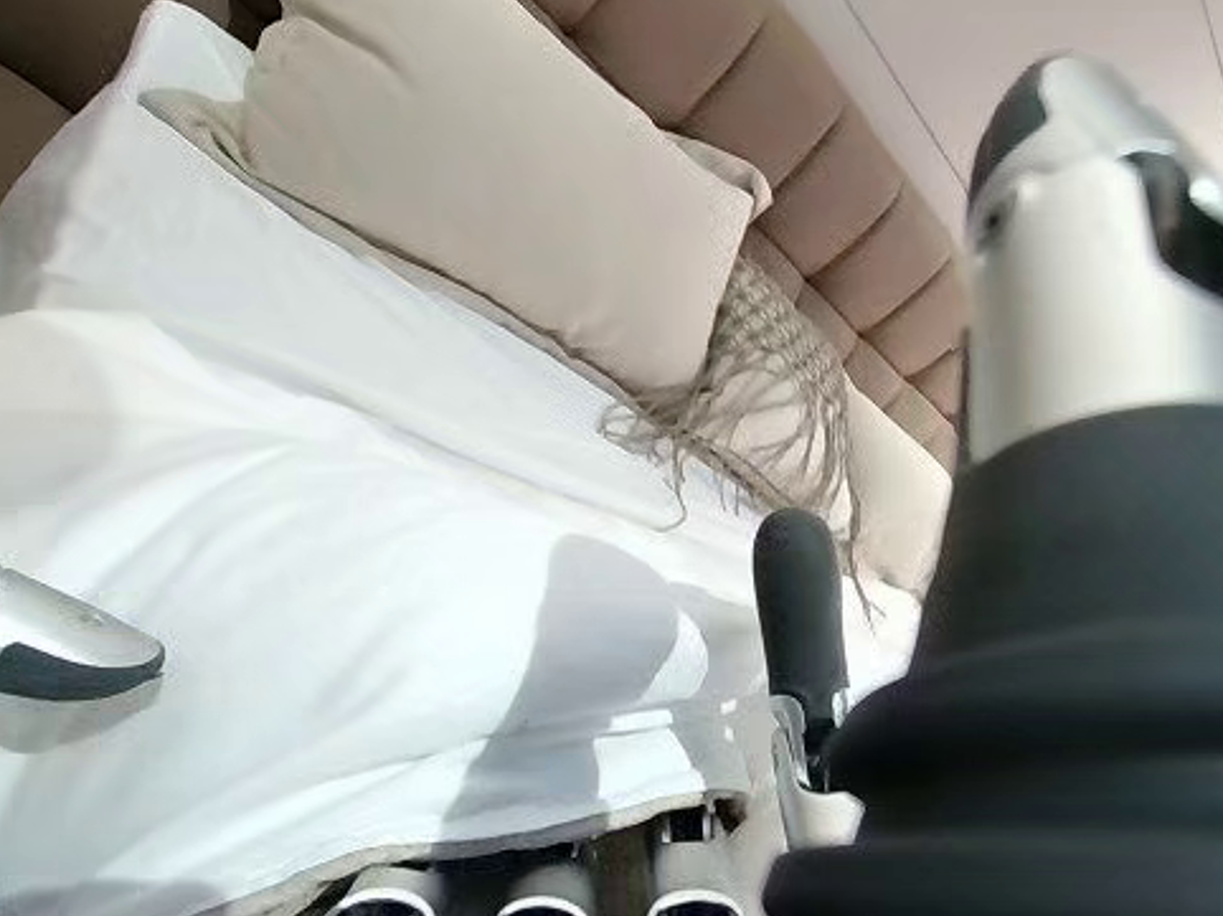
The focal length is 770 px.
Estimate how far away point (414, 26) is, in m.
0.711
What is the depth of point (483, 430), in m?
0.678
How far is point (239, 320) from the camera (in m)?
0.539
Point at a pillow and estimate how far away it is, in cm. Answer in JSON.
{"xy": [414, 107], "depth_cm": 70.2}
